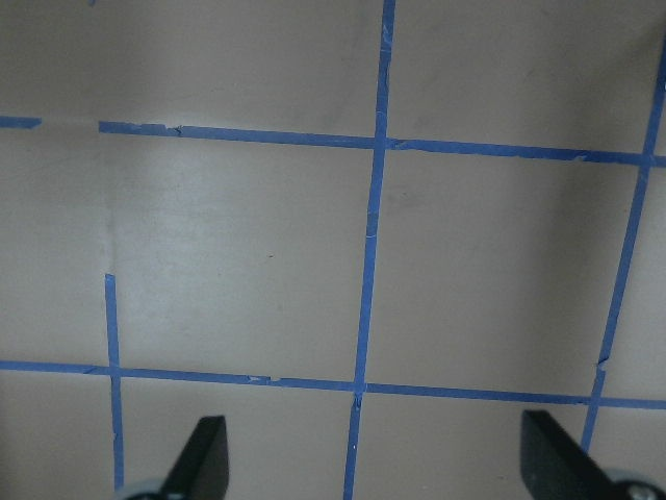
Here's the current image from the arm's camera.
Relative to the camera, pixel [265, 258] sits at a depth of 45.8 cm.
A straight line from pixel [41, 196] to pixel [437, 318] would be 39.0 cm long.
The distance separating pixel [229, 113] and pixel [265, 258] is roughly 13.6 cm.
In the depth comparison of pixel [137, 410] and pixel [229, 113], the closer one is pixel [229, 113].
